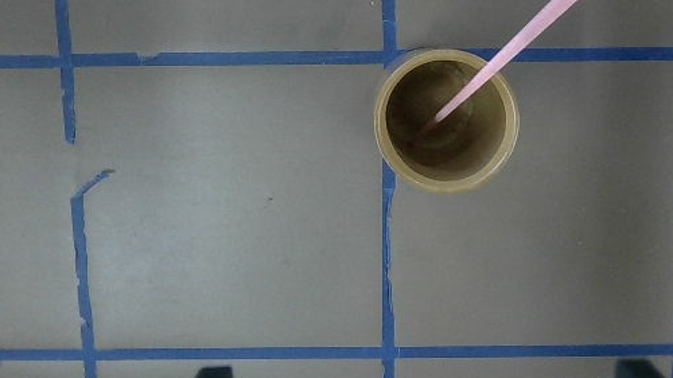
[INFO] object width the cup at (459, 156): 8 cm.
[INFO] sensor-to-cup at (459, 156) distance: 43 cm.
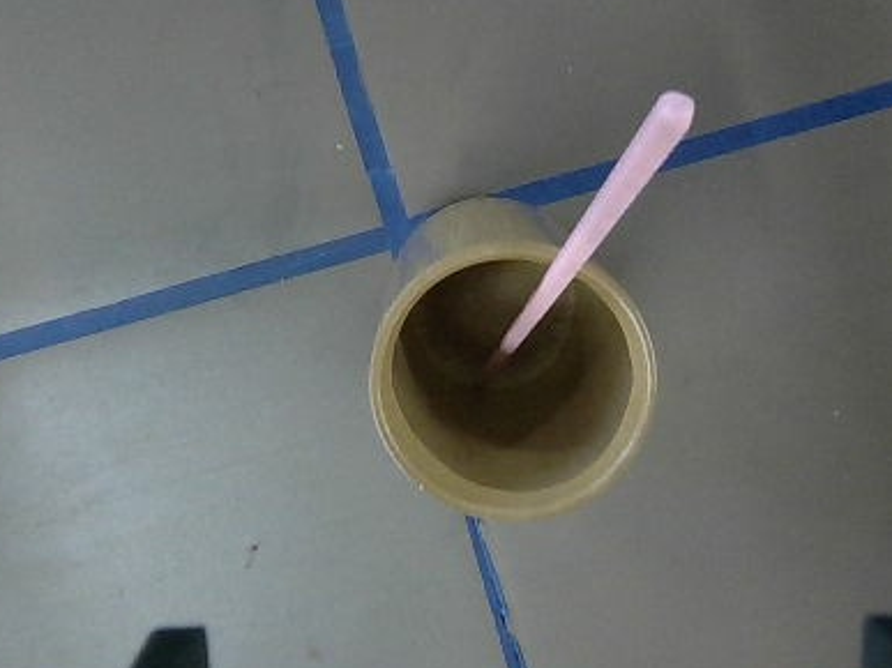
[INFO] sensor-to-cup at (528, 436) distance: 37 cm.
